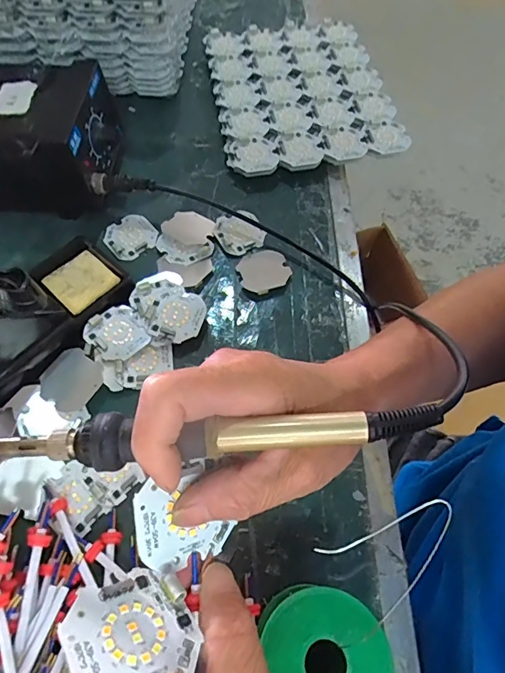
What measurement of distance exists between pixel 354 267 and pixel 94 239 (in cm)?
24.9

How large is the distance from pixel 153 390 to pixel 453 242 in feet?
4.69

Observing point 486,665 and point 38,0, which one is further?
point 38,0

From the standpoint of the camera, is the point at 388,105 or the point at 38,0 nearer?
the point at 38,0

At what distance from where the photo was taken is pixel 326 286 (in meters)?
0.42

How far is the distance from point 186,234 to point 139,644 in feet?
1.12

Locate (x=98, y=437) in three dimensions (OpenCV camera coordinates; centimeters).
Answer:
(-6.0, 3.9, 17.4)

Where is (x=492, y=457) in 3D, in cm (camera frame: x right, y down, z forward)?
(13.1, 6.6, 24.6)

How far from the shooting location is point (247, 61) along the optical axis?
0.53 meters

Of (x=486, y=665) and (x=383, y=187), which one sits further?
(x=383, y=187)

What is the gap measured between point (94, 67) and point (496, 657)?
1.679 ft

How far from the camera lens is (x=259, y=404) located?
0.592ft

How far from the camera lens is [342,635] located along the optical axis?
235 mm

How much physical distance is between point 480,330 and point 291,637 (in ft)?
0.69

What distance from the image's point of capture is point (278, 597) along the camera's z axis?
0.30 metres

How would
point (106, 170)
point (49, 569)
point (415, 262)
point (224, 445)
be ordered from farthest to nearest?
point (415, 262)
point (106, 170)
point (49, 569)
point (224, 445)

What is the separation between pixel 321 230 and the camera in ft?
1.46

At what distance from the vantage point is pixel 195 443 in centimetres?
17.9

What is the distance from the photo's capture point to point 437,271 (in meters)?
1.34

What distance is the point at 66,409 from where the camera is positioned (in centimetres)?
34.8

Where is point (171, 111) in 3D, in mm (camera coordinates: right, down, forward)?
(-93, -260, 521)

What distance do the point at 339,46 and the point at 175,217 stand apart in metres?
0.31

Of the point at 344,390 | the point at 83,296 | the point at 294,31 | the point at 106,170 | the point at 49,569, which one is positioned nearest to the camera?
the point at 344,390
